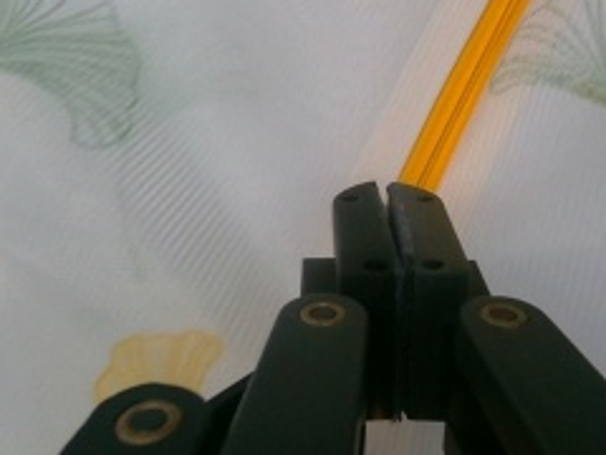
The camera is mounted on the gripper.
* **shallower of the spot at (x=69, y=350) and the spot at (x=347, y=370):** The spot at (x=347, y=370)
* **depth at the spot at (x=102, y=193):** 12.5cm
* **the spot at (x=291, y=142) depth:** 12.3cm
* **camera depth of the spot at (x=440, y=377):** 7.5cm
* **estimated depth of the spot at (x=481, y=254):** 11.4cm
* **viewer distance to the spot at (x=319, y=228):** 11.8cm
